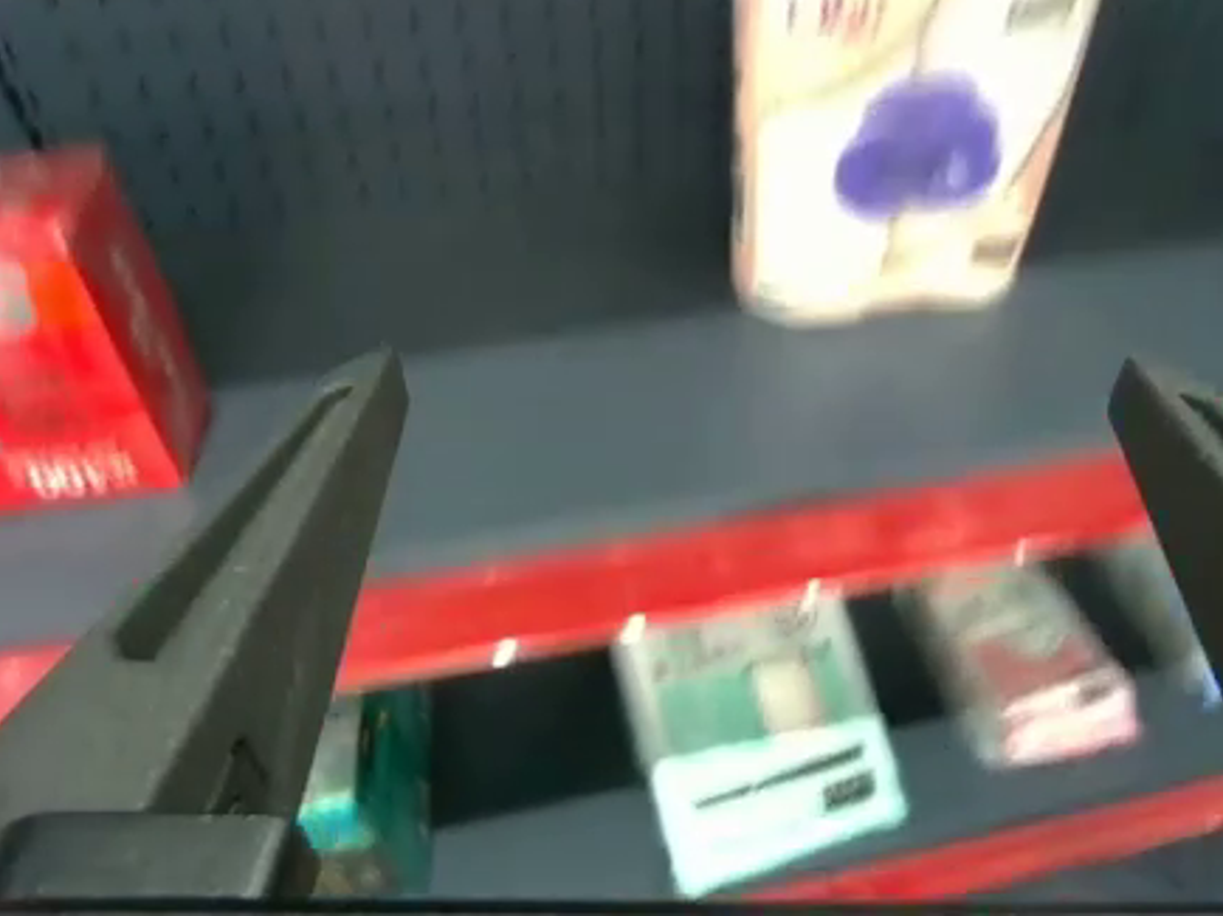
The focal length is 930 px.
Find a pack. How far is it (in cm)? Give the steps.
Location: (914, 111)
Edges: (740, 110), (1064, 113)
Span in pixels = √((1064 - 740)² + (113 - 110)²) = 324 px
Real span ≈ 14.9 cm
Depth = focal length · real span / span in pixels = 930 · 14.9 / 324 = 42.8 cm
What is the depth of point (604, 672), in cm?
77.5
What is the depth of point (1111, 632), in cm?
81.9
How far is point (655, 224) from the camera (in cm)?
55.2
